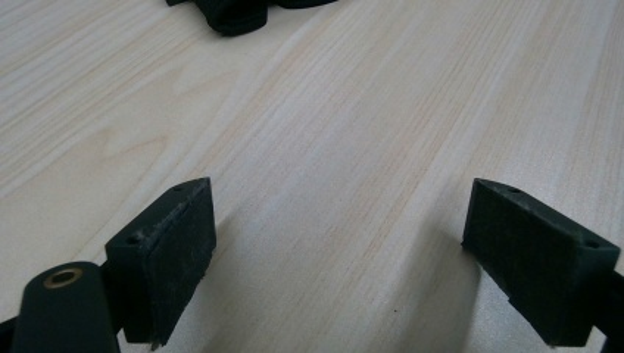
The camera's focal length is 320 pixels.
the spot at [230, 296] / the spot at [36, 171] distance (meters) ... 0.088
the spot at [507, 62] to the spot at [623, 190] straight line (meters) ... 0.069
which nearer the spot at [205, 299] or the spot at [507, 62] ... spot at [205, 299]
Euclidean distance the spot at [106, 27] to the spot at [205, 299] (meters) ... 0.140
the spot at [36, 171] z distance from camera (meters) ... 0.116
closer one (the spot at [230, 296], the spot at [106, 27]) ... spot at [230, 296]
the spot at [623, 190] depth from viewpoint (meters) ... 0.115
the spot at [421, 206] camera distance (meters) ... 0.112
